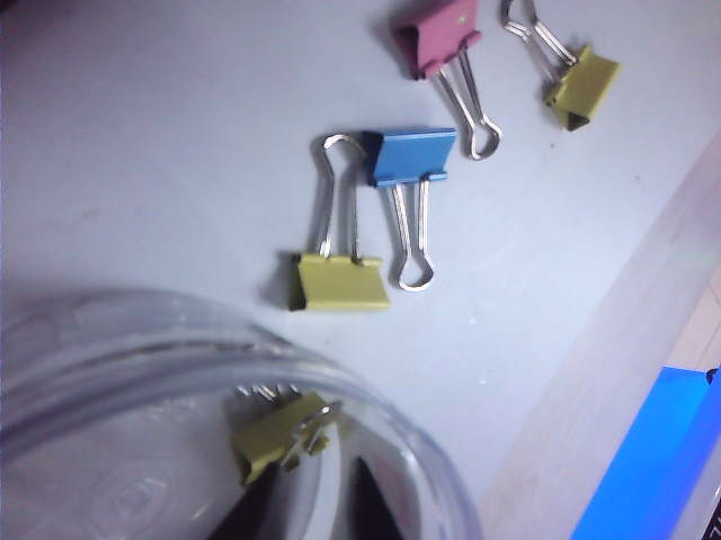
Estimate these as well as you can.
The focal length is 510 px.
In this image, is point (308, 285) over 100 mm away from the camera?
yes

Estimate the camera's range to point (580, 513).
about 310 mm

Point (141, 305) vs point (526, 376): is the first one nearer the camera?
yes

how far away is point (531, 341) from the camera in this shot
about 191 mm

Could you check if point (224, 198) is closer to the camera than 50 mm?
no

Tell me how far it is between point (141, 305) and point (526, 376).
about 137 mm

